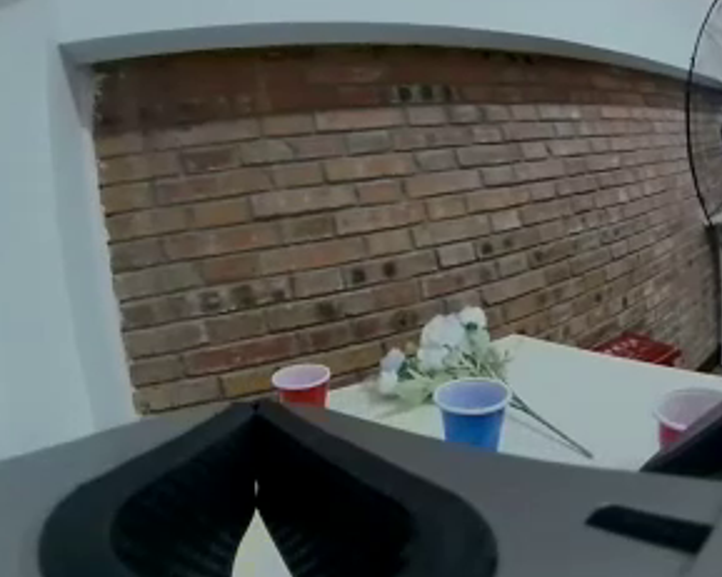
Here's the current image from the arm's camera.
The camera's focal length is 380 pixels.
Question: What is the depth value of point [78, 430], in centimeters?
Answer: 44.9 centimeters, roughly.

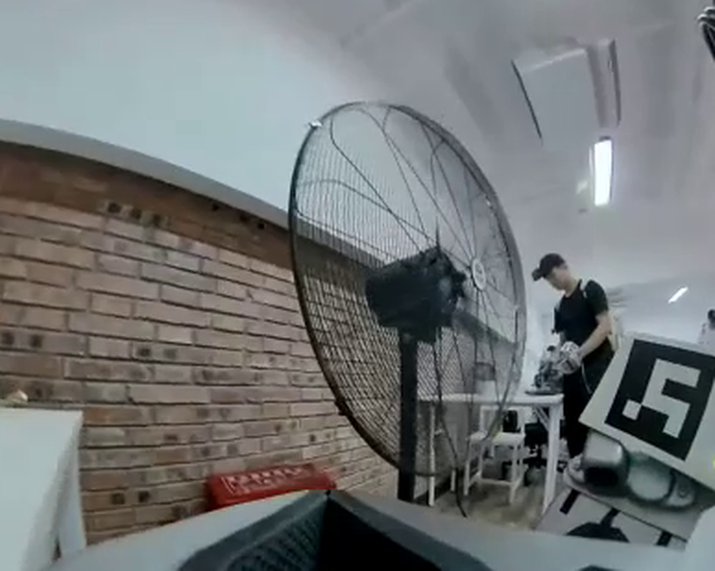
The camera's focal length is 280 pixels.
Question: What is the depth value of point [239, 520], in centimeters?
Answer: 6.3 centimeters, roughly.

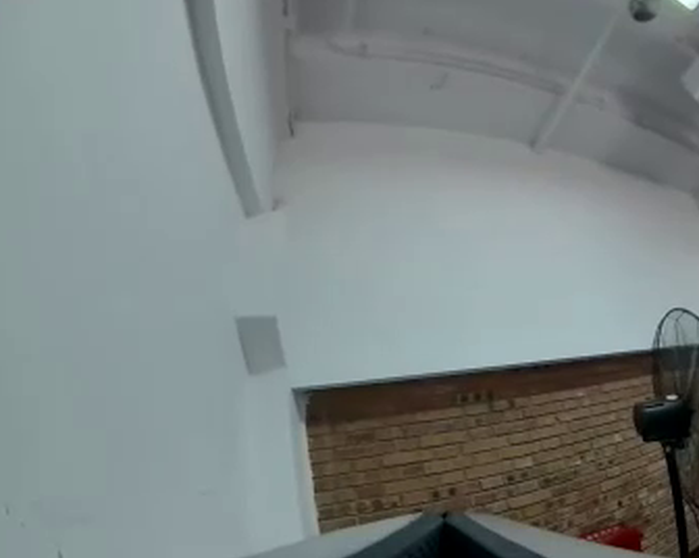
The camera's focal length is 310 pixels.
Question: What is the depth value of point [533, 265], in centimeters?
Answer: 152.4 centimeters, roughly.

